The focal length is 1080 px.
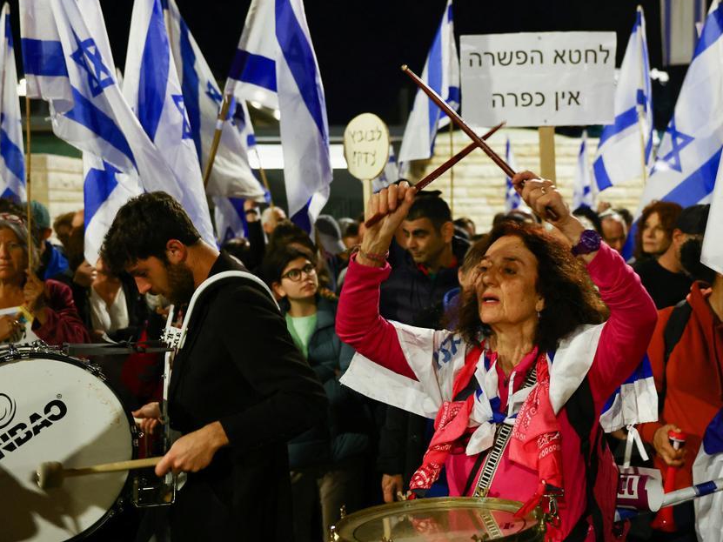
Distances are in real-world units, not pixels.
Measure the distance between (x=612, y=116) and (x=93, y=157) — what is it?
365cm

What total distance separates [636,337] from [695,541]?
6.71 feet

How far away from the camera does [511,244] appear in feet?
12.2

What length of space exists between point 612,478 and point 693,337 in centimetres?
153

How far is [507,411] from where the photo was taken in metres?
3.45

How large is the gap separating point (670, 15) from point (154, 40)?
687cm

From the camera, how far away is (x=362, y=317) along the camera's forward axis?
3.62m

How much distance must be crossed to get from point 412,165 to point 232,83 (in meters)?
15.5

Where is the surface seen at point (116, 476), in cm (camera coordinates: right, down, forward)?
(-89, 74, 394)

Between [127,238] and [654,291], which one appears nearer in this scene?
[127,238]

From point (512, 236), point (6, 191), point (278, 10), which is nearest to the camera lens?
point (512, 236)

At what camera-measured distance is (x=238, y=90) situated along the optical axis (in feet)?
25.8

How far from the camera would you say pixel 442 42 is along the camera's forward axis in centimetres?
1046

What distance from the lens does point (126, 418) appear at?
3999 mm

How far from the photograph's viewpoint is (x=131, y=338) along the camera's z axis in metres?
5.56

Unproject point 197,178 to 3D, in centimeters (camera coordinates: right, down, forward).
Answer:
(-102, -58, 678)

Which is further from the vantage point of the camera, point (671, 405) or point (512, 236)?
point (671, 405)

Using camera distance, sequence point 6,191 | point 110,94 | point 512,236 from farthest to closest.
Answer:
point 6,191 → point 110,94 → point 512,236

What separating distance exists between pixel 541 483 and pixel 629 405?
539 millimetres

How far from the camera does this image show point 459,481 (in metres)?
3.47

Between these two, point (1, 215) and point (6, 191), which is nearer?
point (1, 215)

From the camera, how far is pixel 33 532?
4.02m

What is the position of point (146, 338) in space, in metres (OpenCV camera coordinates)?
(-1.04, 0.33, 5.25)
